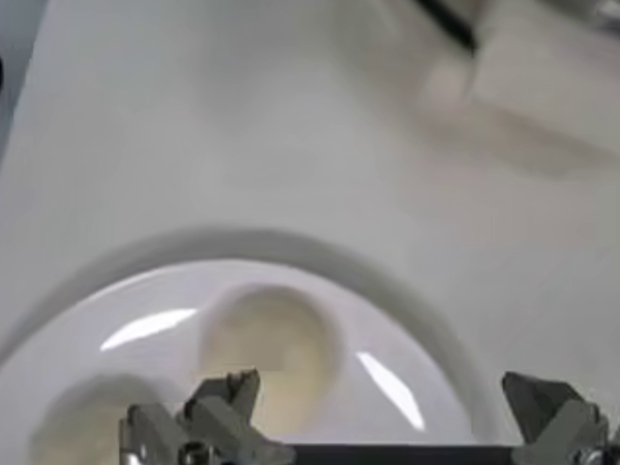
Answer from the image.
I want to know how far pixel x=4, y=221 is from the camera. I'd estimate 41 cm.
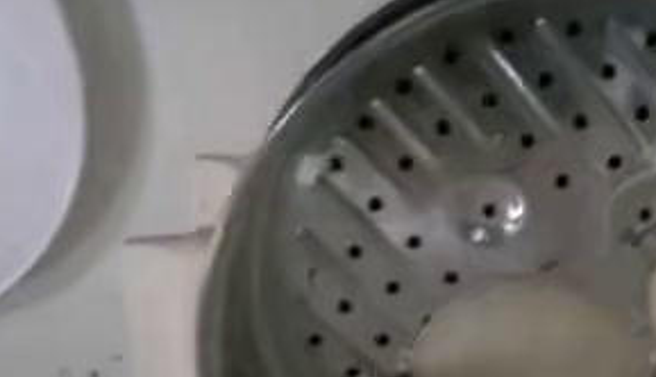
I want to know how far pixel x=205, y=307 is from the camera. I'd estimate 28 cm.
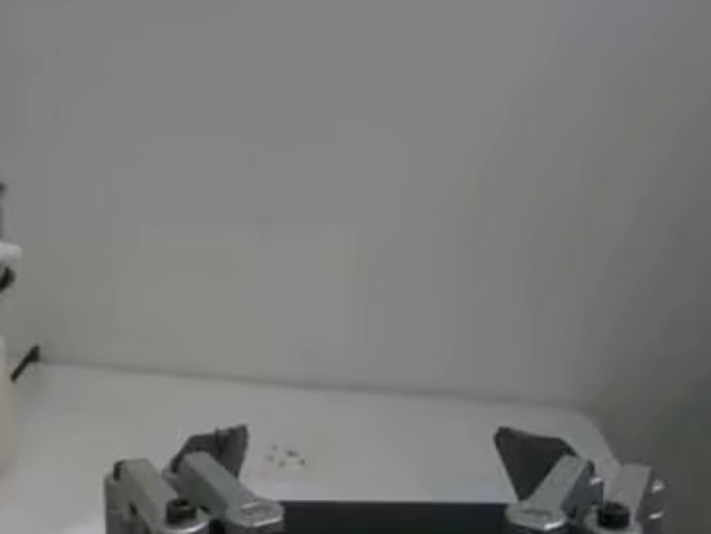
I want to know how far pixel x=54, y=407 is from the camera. I'd estimate 63 cm.
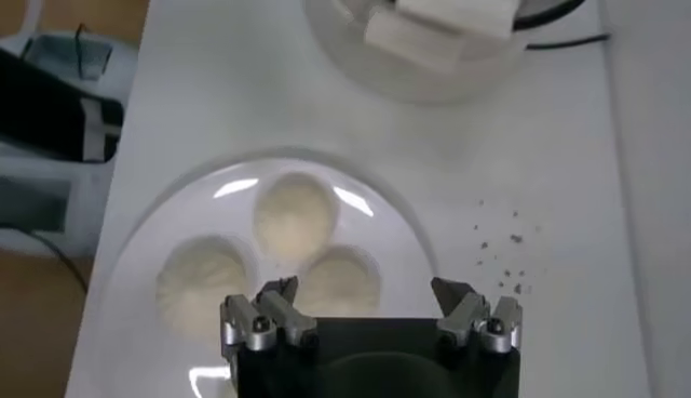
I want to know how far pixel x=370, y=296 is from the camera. I'd estimate 37 cm.
